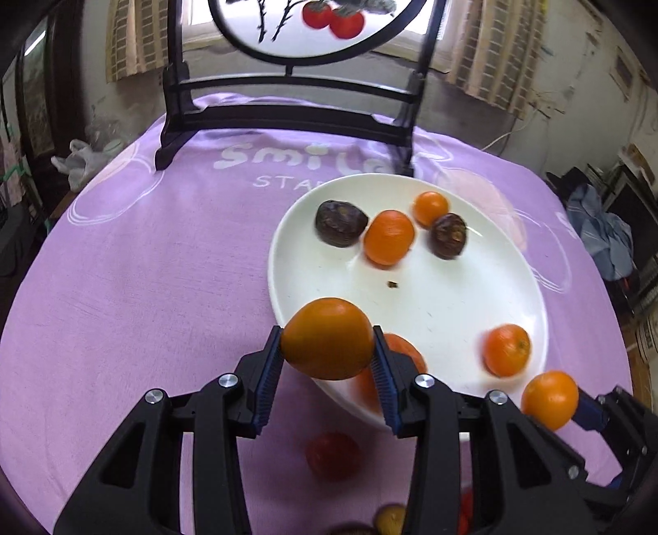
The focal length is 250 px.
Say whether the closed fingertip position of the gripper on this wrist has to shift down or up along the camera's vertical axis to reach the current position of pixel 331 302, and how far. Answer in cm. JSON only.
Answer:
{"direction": "up", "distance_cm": 2.2}

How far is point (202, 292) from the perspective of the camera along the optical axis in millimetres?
179

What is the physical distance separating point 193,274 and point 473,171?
1.392ft

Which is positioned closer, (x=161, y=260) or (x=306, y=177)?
(x=161, y=260)

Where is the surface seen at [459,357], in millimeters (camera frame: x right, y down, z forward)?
(105, 67, 170)

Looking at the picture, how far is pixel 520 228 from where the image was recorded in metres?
0.284

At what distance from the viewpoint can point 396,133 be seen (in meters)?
0.310

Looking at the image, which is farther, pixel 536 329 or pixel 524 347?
pixel 536 329

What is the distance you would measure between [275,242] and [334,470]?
15.1 centimetres

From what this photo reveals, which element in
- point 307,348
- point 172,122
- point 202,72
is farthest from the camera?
point 202,72

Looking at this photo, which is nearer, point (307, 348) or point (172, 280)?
point (307, 348)

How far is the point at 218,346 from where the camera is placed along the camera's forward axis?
0.517 feet

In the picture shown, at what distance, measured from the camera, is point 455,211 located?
25.3cm

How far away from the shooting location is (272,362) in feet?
0.297

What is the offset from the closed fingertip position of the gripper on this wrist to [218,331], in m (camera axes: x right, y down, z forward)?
(-0.075, 0.008, 0.033)

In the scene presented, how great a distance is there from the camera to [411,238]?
19.3cm

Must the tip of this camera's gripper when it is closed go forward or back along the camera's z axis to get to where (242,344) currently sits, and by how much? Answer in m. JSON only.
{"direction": "forward", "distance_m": 0.031}

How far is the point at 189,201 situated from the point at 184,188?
0.031 meters

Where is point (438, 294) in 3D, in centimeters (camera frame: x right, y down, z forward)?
(9.8, 2.0, 20.4)

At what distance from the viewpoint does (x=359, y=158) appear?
12.59 inches

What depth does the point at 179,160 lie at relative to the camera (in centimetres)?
29.1

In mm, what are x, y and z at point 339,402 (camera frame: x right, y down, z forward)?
(7, 67, 118)

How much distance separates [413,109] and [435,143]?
0.146 meters

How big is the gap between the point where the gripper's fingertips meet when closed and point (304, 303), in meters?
0.050

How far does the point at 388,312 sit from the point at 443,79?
3.151 feet

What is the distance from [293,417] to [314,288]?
0.095 meters

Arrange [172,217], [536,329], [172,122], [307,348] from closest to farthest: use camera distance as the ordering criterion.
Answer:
[307,348]
[536,329]
[172,217]
[172,122]
